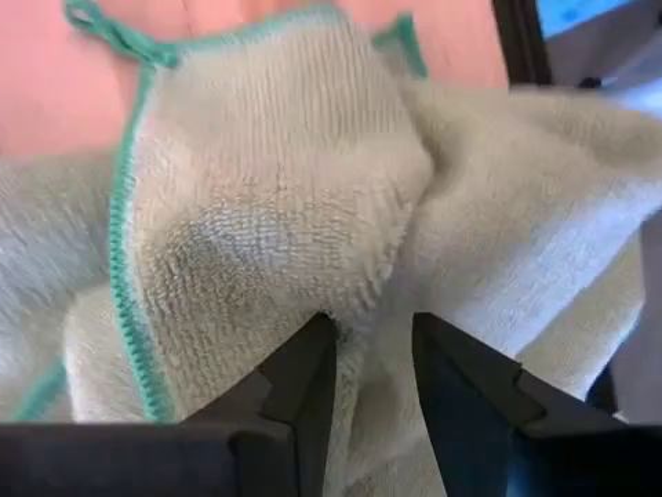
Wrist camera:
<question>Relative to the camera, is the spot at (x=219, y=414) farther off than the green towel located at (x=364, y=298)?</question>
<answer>No.</answer>
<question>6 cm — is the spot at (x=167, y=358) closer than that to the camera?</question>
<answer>No.</answer>
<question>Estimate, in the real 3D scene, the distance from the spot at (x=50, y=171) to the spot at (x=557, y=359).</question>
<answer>About 0.159 m apart.</answer>
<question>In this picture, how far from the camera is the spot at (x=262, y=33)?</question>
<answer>Looks like 0.129 m.</answer>
